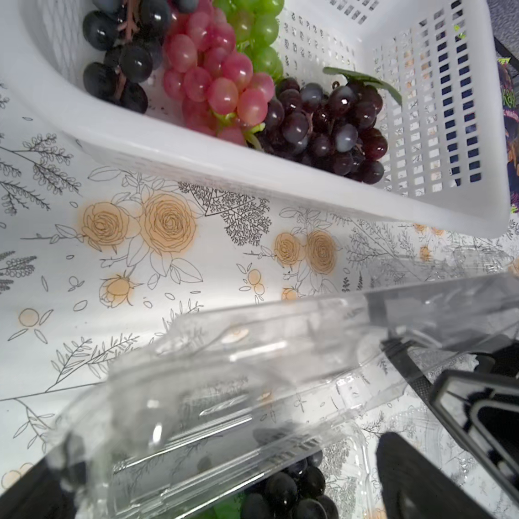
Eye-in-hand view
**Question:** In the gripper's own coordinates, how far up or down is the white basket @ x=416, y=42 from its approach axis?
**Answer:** 0.140 meters up

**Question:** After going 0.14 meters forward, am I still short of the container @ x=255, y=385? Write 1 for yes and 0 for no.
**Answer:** 0

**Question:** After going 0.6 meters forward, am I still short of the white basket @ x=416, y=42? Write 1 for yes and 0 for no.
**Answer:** 0

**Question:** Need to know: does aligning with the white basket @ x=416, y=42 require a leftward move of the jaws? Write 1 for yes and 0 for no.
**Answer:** 0

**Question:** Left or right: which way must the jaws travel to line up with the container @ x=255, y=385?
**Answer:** right

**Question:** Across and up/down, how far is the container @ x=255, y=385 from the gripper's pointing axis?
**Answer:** 0.021 meters right, 0.089 meters down

